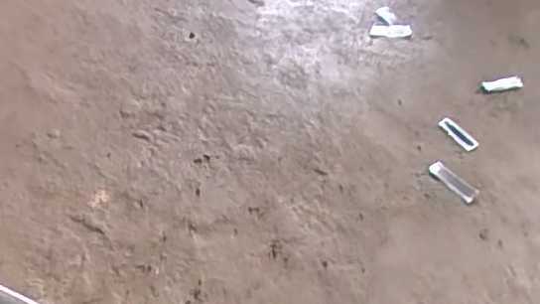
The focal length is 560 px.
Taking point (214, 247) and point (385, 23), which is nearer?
point (214, 247)

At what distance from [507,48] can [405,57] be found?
0.141m

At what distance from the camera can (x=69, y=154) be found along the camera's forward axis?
598 mm

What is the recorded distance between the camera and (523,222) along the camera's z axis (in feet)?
1.843

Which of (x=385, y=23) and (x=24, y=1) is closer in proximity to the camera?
(x=385, y=23)

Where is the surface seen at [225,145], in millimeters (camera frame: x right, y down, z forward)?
(-48, -7, 609)

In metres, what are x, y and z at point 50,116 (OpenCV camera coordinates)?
(-0.250, -0.040, 0.632)

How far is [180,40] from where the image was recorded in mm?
725

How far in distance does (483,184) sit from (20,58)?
0.579m

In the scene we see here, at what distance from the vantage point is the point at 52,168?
58.5 cm

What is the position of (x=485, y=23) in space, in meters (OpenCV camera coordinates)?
(0.285, -0.170, 0.733)

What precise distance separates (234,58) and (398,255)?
0.316m

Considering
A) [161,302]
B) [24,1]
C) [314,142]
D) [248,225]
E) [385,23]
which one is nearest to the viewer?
[161,302]

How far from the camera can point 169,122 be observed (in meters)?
0.629

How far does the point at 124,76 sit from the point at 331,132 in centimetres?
26.7

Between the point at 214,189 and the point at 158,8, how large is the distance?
12.97 inches

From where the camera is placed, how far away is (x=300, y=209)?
0.564 meters

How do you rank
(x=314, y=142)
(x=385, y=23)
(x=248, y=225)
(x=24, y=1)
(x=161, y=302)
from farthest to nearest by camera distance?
(x=24, y=1) > (x=385, y=23) > (x=314, y=142) > (x=248, y=225) > (x=161, y=302)

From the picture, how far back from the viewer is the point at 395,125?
2.061 ft

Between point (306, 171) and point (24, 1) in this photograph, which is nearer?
point (306, 171)

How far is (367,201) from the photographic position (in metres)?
0.575

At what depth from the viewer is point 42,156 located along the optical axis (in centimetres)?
59.2

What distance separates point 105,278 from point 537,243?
0.415 metres
